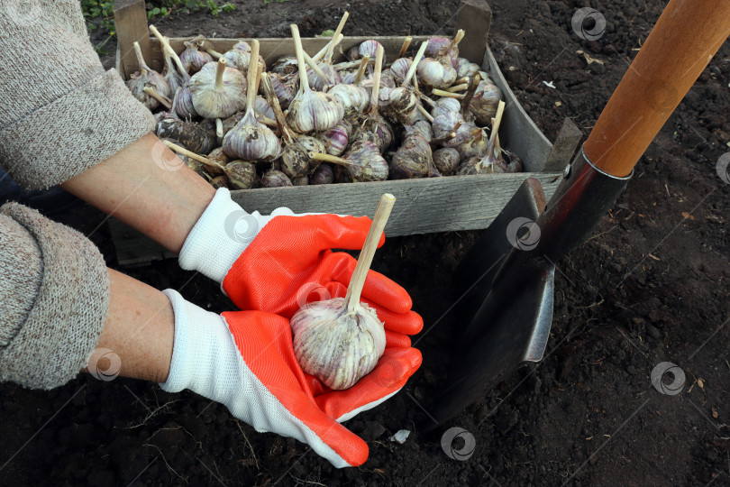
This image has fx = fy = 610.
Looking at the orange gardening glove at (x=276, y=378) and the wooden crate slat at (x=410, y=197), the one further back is the wooden crate slat.
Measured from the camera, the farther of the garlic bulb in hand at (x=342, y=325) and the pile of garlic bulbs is the pile of garlic bulbs.
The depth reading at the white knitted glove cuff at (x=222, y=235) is 46.5 cm.
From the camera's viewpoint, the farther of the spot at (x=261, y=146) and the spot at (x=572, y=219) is the spot at (x=261, y=146).
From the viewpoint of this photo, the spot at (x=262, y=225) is 48.0 cm away.
